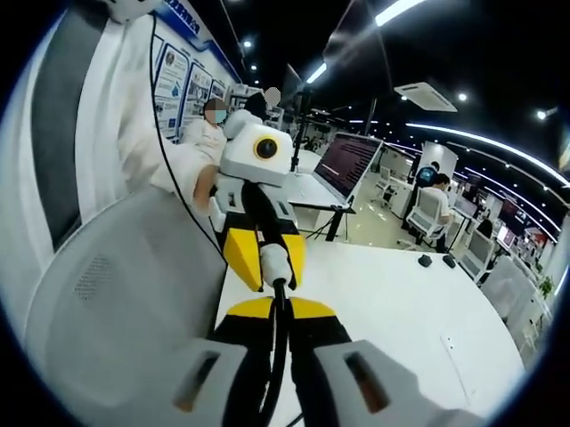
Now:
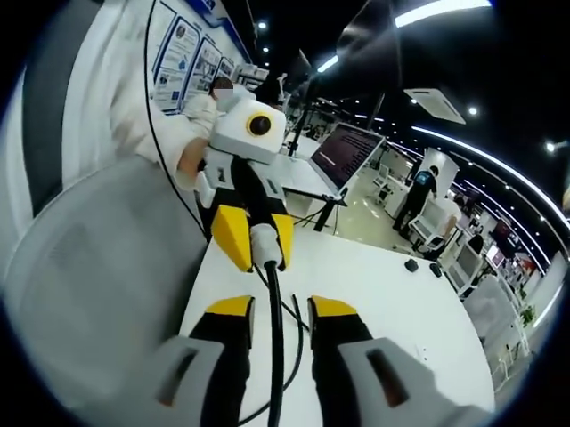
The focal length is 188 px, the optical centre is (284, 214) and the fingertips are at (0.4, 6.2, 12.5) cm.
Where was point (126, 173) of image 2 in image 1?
[143, 204]
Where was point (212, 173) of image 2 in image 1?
[223, 198]
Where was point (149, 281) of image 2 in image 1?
[174, 307]
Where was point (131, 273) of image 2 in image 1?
[156, 301]
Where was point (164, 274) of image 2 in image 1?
[188, 299]
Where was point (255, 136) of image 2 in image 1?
[263, 159]
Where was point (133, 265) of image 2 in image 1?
[157, 293]
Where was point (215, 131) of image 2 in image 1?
[225, 157]
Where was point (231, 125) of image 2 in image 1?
[239, 151]
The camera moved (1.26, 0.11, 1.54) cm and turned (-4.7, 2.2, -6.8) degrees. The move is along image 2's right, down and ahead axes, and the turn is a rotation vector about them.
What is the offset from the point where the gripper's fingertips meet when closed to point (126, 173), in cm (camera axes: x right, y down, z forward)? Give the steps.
Match in image 1: (143, 204)
Lens distortion: too large to triangulate
Depth by eye ≈ 18.9 cm
Right of the camera ≈ -21.9 cm
Down from the camera ≈ -5.7 cm
Offset = (right, down, depth) − fingertips = (-21.9, -5.7, 18.9) − (0.4, 6.2, 12.5) = (-22.3, -11.9, 6.4) cm
Would the fingertips close on that exact spot? no
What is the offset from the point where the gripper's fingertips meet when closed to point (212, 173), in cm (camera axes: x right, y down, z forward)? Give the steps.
Match in image 1: (223, 198)
Lens distortion: too large to triangulate
Depth by eye ≈ 14.8 cm
Right of the camera ≈ -6.1 cm
Down from the camera ≈ -3.5 cm
Offset = (right, down, depth) − fingertips = (-6.1, -3.5, 14.8) − (0.4, 6.2, 12.5) = (-6.5, -9.7, 2.3) cm
Would the fingertips close on that exact spot? no
